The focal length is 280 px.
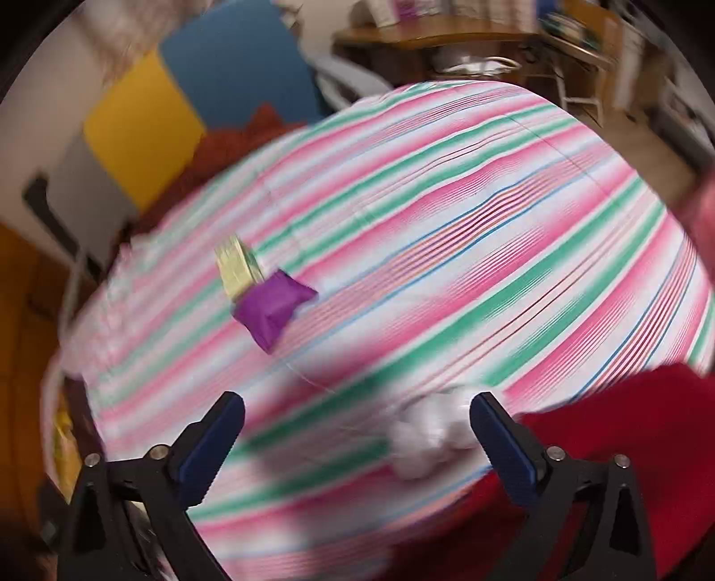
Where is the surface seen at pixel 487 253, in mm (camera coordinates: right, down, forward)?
(107, -49, 204)

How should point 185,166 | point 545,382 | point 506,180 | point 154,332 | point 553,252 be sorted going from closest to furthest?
point 545,382, point 553,252, point 506,180, point 154,332, point 185,166

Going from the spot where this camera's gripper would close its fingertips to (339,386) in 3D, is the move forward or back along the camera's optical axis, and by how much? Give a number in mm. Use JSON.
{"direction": "forward", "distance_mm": 71}

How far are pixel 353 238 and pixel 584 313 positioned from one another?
0.694 feet

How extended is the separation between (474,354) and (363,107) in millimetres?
366

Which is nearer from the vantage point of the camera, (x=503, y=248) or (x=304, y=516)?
(x=304, y=516)

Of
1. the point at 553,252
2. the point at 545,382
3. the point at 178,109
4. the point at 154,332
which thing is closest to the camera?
the point at 545,382

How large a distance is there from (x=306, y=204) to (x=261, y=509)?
300 mm

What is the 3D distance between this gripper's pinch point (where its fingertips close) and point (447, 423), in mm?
54

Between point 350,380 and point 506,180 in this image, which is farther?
point 506,180

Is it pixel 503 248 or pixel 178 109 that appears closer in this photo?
pixel 503 248

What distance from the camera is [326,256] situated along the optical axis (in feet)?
0.810

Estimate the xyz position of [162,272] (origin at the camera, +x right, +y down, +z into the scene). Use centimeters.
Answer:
(-28.0, -5.9, 32.4)

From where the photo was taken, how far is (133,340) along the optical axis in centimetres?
29.7

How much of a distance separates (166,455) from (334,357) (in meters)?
0.155

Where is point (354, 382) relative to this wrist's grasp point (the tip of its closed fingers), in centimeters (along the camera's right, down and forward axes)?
(-0.3, 1.4, 6.8)

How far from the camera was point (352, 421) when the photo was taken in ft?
0.613

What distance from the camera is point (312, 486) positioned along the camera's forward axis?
17.5 centimetres

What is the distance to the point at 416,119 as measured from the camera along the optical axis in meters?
0.290

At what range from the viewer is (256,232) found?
288 millimetres

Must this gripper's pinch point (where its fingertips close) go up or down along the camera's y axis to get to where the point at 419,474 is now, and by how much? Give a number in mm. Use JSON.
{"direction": "down", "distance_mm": 63}

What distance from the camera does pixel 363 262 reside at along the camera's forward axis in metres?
0.233

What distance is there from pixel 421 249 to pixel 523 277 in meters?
0.089

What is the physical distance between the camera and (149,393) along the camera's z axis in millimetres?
255

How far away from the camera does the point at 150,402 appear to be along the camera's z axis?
0.251 meters

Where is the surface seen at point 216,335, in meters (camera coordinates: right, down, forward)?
(-0.142, 0.022, 0.253)

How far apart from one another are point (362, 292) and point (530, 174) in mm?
218
